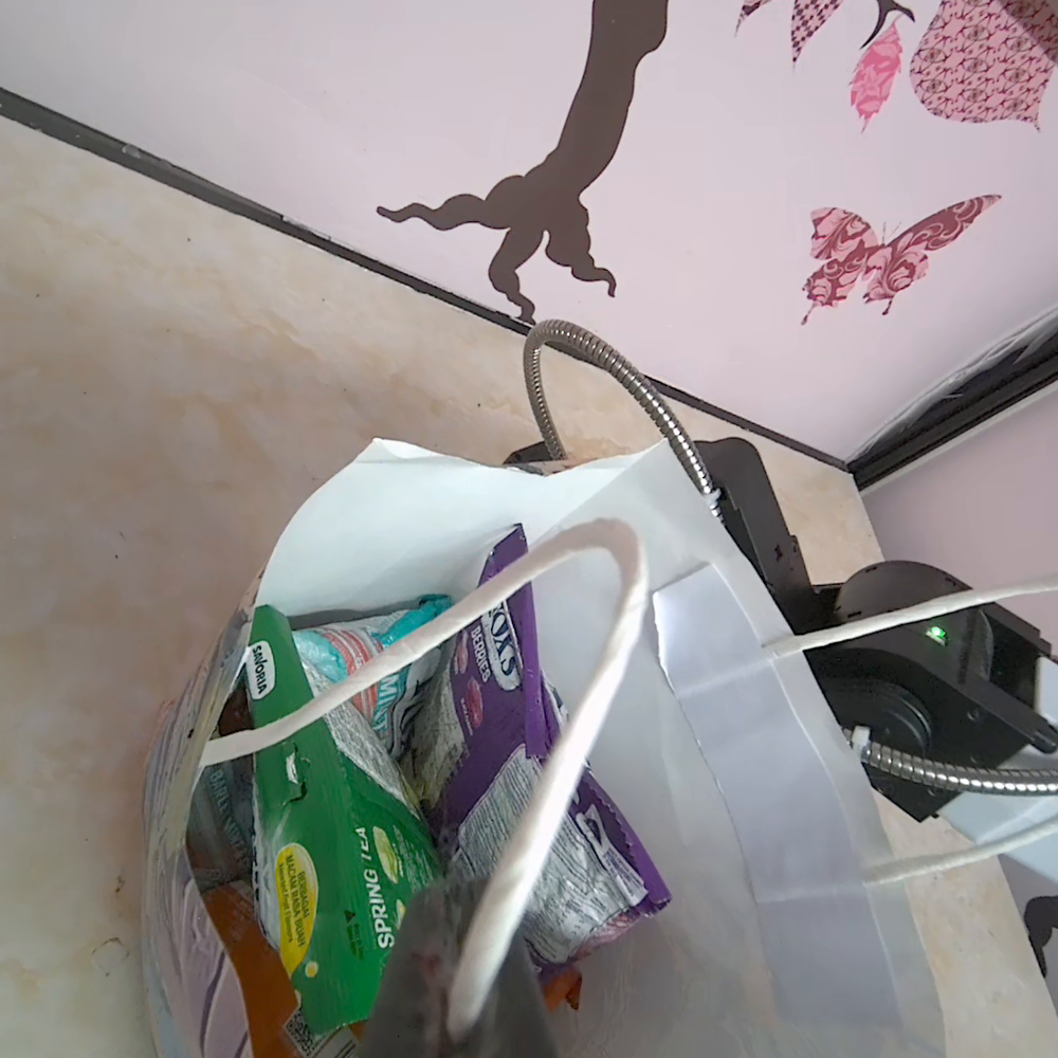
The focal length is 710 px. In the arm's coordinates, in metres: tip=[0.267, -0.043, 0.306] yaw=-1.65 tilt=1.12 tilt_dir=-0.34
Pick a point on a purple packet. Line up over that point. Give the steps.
Purple packet: at (485, 730)
Spot straight below the gripper: (126, 1011)
Error right in the image ≈ 0.094 m
Error up in the image ≈ 0.085 m
Image right, in the arm's axes = (cos(yaw), sin(yaw)) = (cos(-1.65), sin(-1.65)) = (-0.079, -0.997)
Image up, in the arm's axes = (-sin(yaw), cos(yaw)) = (0.997, -0.079)
Move = error right × image right + error up × image up = 0.094 × (-0.079, -0.997) + 0.085 × (0.997, -0.079) = (0.077, -0.100) m
Target = tip + move = (0.267, -0.043) + (0.077, -0.100) = (0.344, -0.143) m
Distance to move = √(0.077² + (-0.100)²) = 0.126 m
Lined up before the move (within 0.02 m)? 0.126 ≥ 0.02, so no
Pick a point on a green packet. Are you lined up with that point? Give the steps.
Green packet: at (344, 844)
Spot straight below the gripper: (126, 1011)
Error right in the image ≈ 0.027 m
Error up in the image ≈ 0.034 m
Image right, in the arm's axes = (cos(yaw), sin(yaw)) = (cos(-1.65), sin(-1.65)) = (-0.079, -0.997)
Image up, in the arm's axes = (-sin(yaw), cos(yaw)) = (0.997, -0.079)
Move = error right × image right + error up × image up = 0.027 × (-0.079, -0.997) + 0.034 × (0.997, -0.079) = (0.032, -0.030) m
Target = tip + move = (0.267, -0.043) + (0.032, -0.030) = (0.299, -0.073) m
Distance to move = √(0.032² + (-0.030)²) = 0.044 m
Lined up (within 0.02 m)? 0.044 ≥ 0.02, so no
